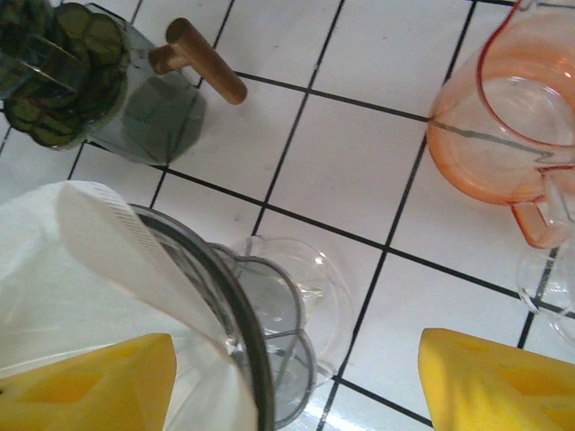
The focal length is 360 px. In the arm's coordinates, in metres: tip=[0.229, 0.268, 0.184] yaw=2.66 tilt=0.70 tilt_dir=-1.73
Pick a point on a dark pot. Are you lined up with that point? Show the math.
Dark pot: at (63, 81)
Going straight down, the gripper lands at: (355, 310)
Offset right in the image ≈ -0.109 m
Offset up in the image ≈ 0.109 m
Image right, in the arm's axes = (cos(yaw), sin(yaw)) = (cos(2.66), sin(2.66)) = (-0.886, 0.463)
Image up, in the arm's axes = (-sin(yaw), cos(yaw)) = (-0.463, -0.886)
Move = offset right · image right + offset up · image up = -0.109 · (-0.886, 0.463) + 0.109 · (-0.463, -0.886) = (0.046, -0.147) m
Target = tip + move = (0.229, 0.268) + (0.046, -0.147) = (0.275, 0.121) m
Distance to move = √(0.046² + (-0.147)²) = 0.154 m
Lined up (within 0.02 m)? 0.154 ≥ 0.02, so no
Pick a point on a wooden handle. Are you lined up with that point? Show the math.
Wooden handle: at (202, 63)
Going straight down, the gripper lands at: (355, 310)
Offset right in the image ≈ -0.084 m
Offset up in the image ≈ 0.164 m
Image right, in the arm's axes = (cos(yaw), sin(yaw)) = (cos(2.66), sin(2.66)) = (-0.886, 0.463)
Image up, in the arm's axes = (-sin(yaw), cos(yaw)) = (-0.463, -0.886)
Move = offset right · image right + offset up · image up = -0.084 · (-0.886, 0.463) + 0.164 · (-0.463, -0.886) = (-0.002, -0.184) m
Target = tip + move = (0.229, 0.268) + (-0.002, -0.184) = (0.227, 0.084) m
Distance to move = √((-0.002)² + (-0.184)²) = 0.184 m
Lined up (within 0.02 m)? 0.184 ≥ 0.02, so no
